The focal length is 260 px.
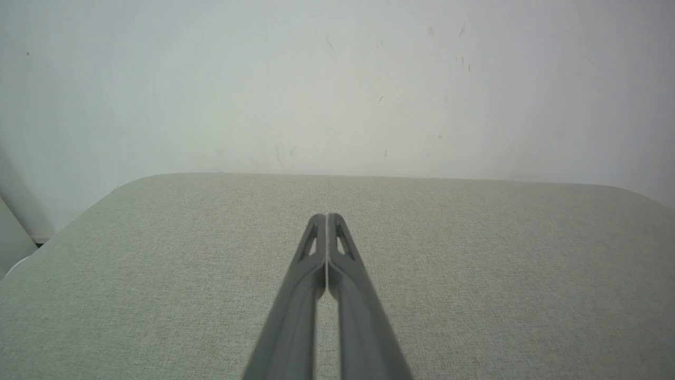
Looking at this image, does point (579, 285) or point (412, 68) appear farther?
point (412, 68)

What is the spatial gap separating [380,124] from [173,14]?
0.483 metres

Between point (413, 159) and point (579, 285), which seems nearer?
point (579, 285)

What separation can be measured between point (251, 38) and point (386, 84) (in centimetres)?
29.6

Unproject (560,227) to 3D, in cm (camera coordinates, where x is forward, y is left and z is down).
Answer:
(36.1, -32.4, 3.6)

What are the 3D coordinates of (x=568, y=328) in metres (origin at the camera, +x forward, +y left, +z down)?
(0.230, -0.217, 0.118)

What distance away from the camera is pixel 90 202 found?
28.58 inches

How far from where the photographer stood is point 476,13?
49.4 cm

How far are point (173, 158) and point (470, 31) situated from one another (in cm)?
74.5

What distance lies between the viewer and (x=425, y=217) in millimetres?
369

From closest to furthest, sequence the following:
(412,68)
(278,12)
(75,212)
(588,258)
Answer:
(588,258), (278,12), (412,68), (75,212)

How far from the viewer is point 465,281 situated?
0.272 meters

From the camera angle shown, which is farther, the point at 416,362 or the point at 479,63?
the point at 479,63

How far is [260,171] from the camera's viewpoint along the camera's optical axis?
2.215 ft

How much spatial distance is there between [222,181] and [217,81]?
0.255 m

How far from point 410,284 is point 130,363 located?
25.8cm

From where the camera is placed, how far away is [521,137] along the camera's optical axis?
62.5 cm

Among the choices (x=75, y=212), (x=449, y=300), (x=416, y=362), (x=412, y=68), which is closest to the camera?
(x=416, y=362)

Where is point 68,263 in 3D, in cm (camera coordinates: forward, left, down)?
(29.6, 32.5, 7.4)

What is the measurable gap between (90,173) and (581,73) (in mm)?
1244

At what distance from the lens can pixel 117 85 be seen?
0.560m

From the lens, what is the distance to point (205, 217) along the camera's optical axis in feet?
1.190

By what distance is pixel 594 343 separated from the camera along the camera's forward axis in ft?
0.719
